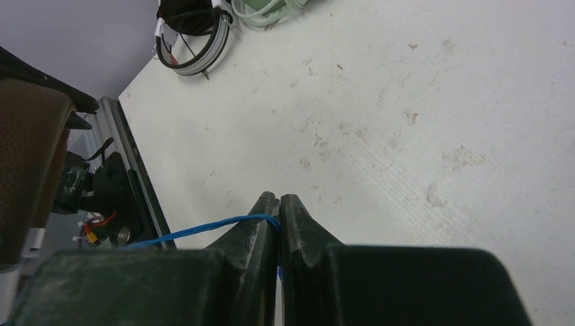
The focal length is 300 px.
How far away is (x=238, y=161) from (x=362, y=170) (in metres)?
0.18

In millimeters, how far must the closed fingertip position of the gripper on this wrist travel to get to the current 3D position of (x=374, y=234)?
194

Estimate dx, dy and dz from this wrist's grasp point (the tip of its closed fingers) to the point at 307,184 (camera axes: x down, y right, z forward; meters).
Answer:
(0.009, 0.030, 0.215)

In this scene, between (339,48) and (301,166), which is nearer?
(301,166)

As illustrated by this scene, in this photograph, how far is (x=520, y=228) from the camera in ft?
0.83

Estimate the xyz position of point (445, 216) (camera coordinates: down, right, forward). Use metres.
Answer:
(0.052, 0.155, 0.282)

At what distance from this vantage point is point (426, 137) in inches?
12.37

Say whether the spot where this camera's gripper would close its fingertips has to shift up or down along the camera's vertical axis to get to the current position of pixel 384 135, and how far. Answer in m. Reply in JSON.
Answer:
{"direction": "up", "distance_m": 0.049}

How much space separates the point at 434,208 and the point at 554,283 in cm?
10.2

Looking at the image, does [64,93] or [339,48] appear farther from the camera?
[339,48]

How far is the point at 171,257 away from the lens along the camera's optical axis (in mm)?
34

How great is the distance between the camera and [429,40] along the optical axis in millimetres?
348

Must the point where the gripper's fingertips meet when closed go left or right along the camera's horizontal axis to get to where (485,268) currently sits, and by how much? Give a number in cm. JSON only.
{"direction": "right", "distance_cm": 2.6}

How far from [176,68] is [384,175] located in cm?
39.5

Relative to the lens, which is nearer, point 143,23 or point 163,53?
point 163,53

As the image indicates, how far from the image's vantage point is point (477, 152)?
0.29 m

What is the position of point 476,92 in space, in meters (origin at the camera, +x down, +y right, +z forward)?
(-0.074, 0.200, 0.305)

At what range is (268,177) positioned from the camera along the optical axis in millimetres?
396

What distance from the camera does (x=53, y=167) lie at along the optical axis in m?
0.15

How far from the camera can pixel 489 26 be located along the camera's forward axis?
1.049 feet

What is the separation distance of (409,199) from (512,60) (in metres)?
0.18

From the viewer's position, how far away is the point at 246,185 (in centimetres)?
40.9

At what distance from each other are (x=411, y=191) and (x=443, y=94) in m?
0.11

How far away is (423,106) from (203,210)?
0.32m

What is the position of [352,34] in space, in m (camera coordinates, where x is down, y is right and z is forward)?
(-0.176, 0.093, 0.405)

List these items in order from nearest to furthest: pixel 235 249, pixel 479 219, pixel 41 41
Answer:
pixel 235 249
pixel 479 219
pixel 41 41

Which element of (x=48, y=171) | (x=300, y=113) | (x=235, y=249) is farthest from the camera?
(x=300, y=113)
